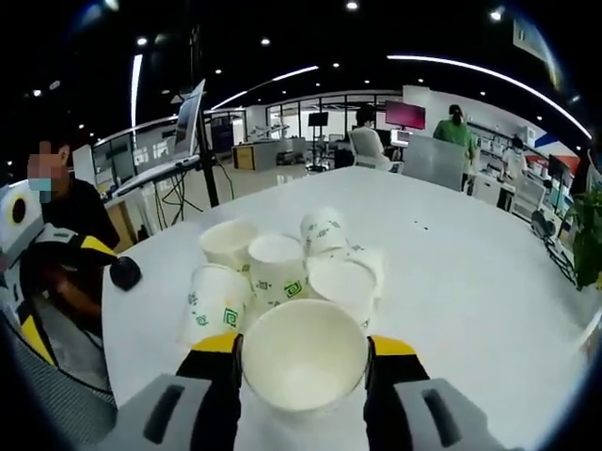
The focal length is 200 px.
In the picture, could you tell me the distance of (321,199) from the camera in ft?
1.834

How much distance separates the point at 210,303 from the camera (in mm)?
157

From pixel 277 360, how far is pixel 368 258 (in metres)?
0.141

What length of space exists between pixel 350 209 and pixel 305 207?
117 millimetres

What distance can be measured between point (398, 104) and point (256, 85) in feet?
12.703

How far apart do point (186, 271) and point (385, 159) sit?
2.181 m

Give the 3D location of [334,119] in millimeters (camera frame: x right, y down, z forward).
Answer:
(876, -3294, 4588)

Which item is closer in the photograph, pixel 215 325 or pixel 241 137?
pixel 215 325

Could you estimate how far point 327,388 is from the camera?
0.269 feet

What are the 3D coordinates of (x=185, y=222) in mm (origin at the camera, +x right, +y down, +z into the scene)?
(-319, -53, 478)

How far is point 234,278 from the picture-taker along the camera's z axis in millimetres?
188

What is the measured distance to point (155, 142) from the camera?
4.081m

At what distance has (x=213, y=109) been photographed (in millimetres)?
4863

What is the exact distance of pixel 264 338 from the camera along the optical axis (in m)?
0.103

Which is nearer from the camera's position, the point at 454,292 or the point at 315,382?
the point at 315,382

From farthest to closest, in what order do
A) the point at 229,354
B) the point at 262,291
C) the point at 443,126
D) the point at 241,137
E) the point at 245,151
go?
the point at 241,137, the point at 245,151, the point at 443,126, the point at 262,291, the point at 229,354

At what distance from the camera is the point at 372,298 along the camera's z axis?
0.464ft

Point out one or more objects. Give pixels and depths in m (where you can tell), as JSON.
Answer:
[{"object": "seated person", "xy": [57, 217]}, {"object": "stand", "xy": [209, 178], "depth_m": 0.669}]
